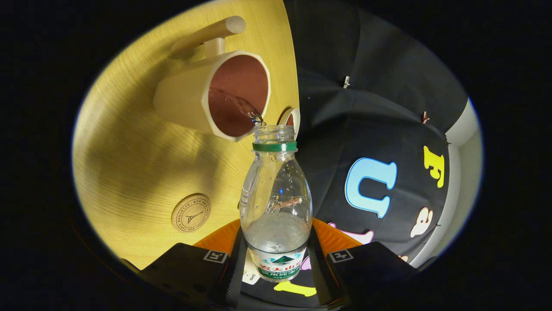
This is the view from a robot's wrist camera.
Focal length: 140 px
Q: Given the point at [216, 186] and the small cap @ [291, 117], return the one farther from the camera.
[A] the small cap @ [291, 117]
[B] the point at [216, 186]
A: [A]
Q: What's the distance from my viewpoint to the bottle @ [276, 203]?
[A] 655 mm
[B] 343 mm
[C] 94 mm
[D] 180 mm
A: [C]
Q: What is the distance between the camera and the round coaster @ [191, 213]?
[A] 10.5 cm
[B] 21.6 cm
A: [B]
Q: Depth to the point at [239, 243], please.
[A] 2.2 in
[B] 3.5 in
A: [B]
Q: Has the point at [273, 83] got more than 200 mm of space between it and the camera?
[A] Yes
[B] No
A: [A]
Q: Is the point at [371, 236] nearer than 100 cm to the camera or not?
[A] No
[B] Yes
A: [B]
